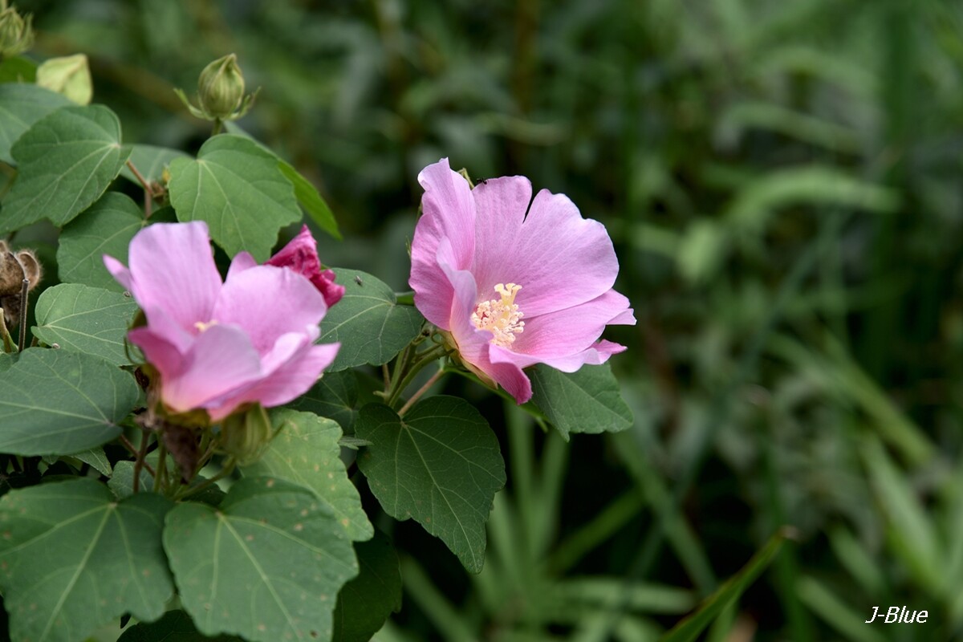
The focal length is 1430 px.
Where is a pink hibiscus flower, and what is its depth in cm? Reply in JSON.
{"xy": [514, 276], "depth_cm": 60.2}
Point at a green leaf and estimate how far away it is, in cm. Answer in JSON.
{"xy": [434, 469], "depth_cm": 57.1}
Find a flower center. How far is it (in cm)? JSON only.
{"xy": [501, 316], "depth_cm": 60.0}
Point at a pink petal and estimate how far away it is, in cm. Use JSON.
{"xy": [441, 240], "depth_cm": 55.4}
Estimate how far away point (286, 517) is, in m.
0.50
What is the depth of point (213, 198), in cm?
59.9
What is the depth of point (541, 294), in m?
0.60
